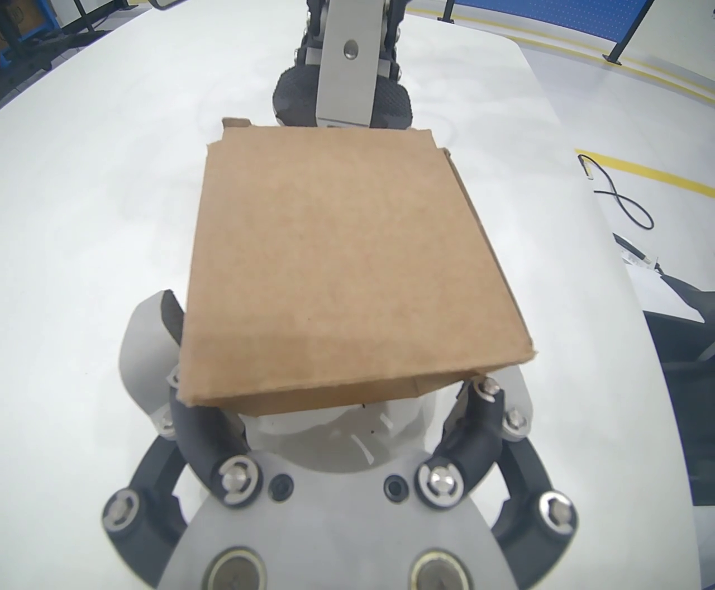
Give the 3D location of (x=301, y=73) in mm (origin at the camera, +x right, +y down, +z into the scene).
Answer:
(-21, -118, 134)

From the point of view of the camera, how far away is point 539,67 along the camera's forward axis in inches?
69.08

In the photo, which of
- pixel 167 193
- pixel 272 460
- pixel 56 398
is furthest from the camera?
pixel 167 193

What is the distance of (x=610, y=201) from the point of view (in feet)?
3.659

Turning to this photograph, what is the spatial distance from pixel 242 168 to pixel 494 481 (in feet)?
0.527

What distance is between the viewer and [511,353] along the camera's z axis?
0.063m

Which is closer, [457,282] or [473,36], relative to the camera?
[457,282]

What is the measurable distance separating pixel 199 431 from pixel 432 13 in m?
3.172

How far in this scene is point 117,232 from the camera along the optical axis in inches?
6.52

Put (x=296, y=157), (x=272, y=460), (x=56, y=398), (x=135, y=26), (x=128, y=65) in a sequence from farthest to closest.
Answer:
(x=135, y=26) → (x=128, y=65) → (x=56, y=398) → (x=296, y=157) → (x=272, y=460)

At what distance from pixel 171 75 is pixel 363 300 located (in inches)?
14.37

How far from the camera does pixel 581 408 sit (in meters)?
0.132

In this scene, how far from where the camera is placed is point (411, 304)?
66mm

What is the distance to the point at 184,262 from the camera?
0.517ft

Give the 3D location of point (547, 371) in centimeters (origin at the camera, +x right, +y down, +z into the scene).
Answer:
(11.2, 3.9, 14.1)

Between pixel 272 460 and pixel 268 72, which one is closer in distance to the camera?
pixel 272 460

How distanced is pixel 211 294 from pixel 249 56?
375 mm

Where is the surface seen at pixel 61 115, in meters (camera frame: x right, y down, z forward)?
(-0.267, -0.175, 0.225)

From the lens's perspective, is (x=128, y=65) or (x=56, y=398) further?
(x=128, y=65)

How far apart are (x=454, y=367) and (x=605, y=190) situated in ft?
5.569

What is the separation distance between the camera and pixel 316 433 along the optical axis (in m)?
0.120

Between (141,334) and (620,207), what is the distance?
5.628 ft

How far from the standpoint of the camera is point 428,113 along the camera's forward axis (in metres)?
0.263
